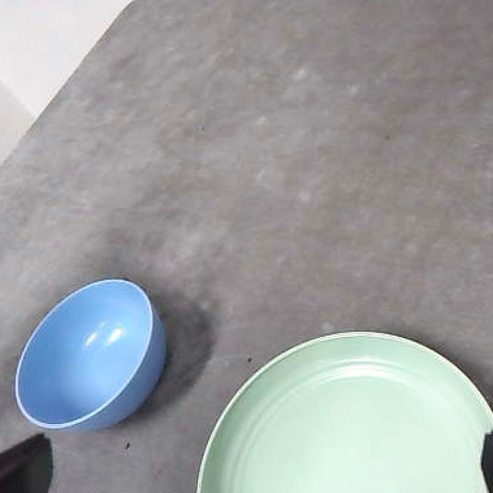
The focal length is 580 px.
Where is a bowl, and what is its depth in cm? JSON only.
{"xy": [90, 367], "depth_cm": 53.0}
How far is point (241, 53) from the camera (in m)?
0.719
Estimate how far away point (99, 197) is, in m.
0.692
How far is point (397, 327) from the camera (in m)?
0.429
